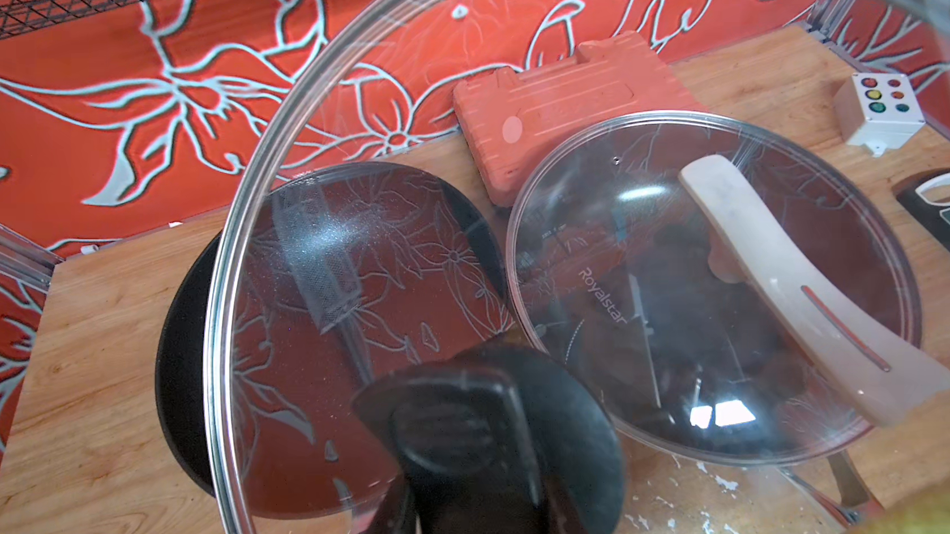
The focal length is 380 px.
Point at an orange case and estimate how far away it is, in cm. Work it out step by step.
Location: (523, 111)
Edges: (471, 151), (658, 58)
Size in the image = sqrt((658 - 471)^2 + (151 - 58)^2) = 209 px
True size: about 26.7 cm
Distance from the camera = focal length * true size / size in the image = 380 * 26.7 / 209 = 48.5 cm
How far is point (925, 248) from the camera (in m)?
0.381
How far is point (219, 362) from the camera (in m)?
0.147
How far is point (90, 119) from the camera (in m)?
0.413
